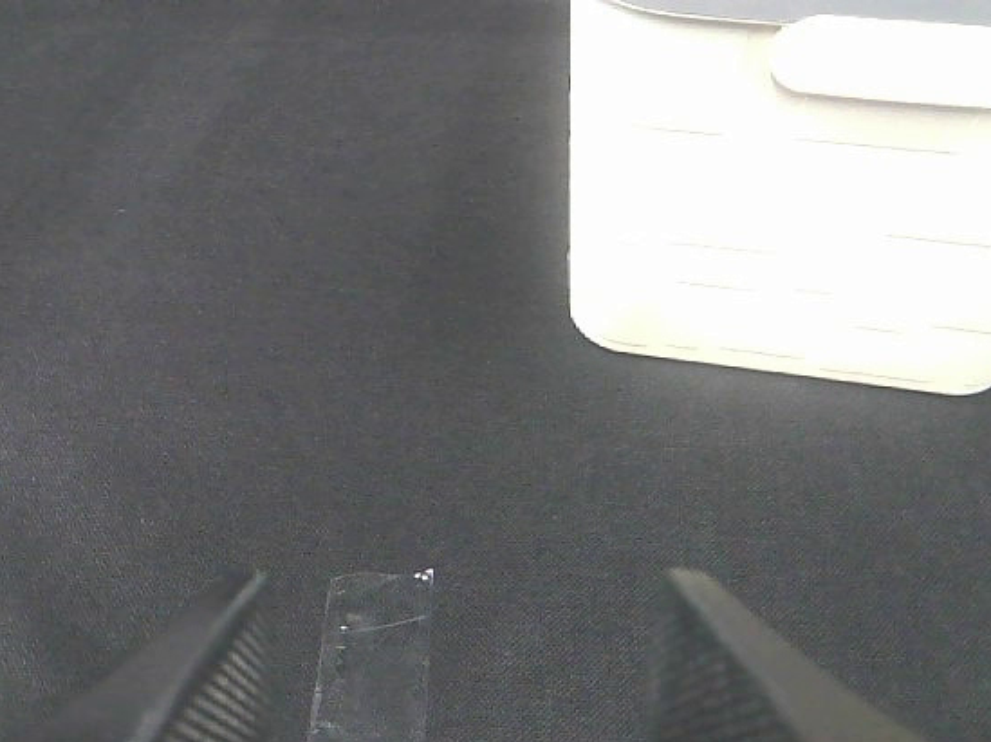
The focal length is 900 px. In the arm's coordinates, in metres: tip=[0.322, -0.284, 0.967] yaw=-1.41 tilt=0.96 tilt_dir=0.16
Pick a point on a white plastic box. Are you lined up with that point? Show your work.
White plastic box: pixel (800, 233)
Where the gripper would land if lowered vertically: below the image
Offset right in the image ≈ 0.148 m
Offset up in the image ≈ 0.226 m
Image right, in the arm's axes = (cos(yaw), sin(yaw)) = (cos(-1.41), sin(-1.41)) = (0.160, -0.987)
Image up, in the arm's axes = (-sin(yaw), cos(yaw)) = (0.987, 0.160)
Move = offset right × image right + offset up × image up = 0.148 × (0.160, -0.987) + 0.226 × (0.987, 0.160) = (0.247, -0.110) m
Goal = tip + move = (0.322, -0.284) + (0.247, -0.110) = (0.569, -0.394) m
Length of the move = √(0.247² + (-0.110)²) = 0.270 m
Lined up (within 0.02 m)? 0.270 ≥ 0.02, so no
